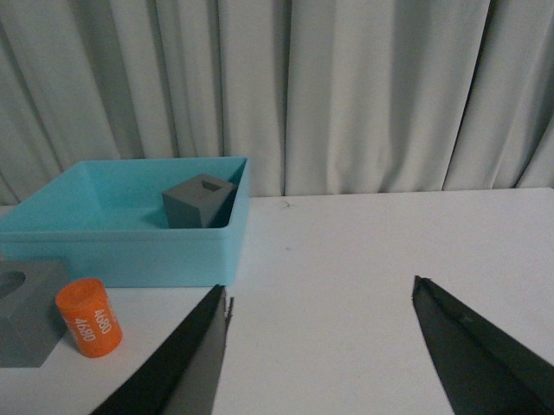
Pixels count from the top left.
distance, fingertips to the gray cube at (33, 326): 402 mm
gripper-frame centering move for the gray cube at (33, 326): left 276 mm; down 226 mm
